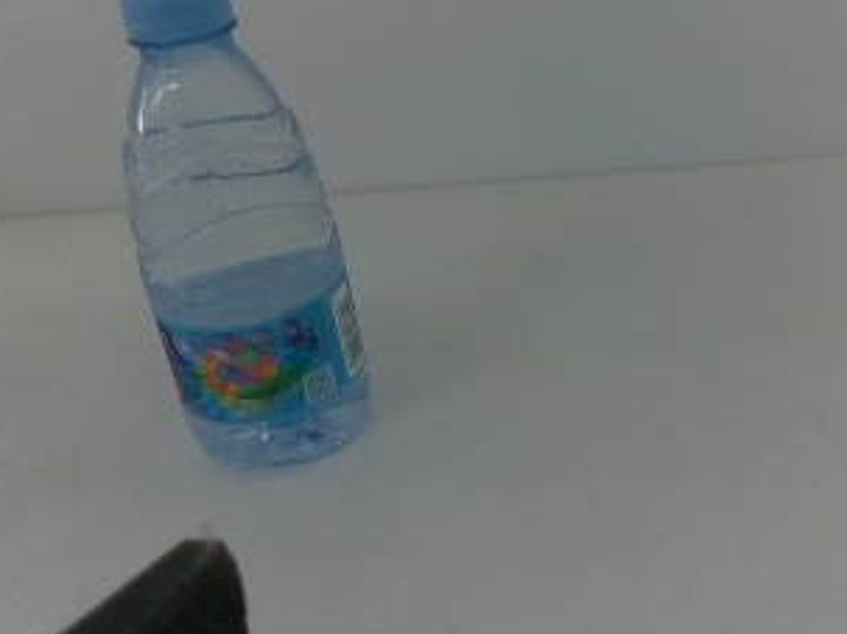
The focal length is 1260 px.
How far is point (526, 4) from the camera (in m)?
0.613
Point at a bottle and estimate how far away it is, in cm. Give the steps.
Pixel: (239, 238)
Endpoints: (136, 241), (323, 194)
Apparent size = √((323 − 136)² + (241 − 194)²) = 193 px
Actual size ≈ 6.2 cm
Depth = focal length × actual size ÷ apparent size = 1260 × 6.2 ÷ 193 = 40.5 cm
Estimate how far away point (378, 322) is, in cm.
53.3
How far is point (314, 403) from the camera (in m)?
0.440
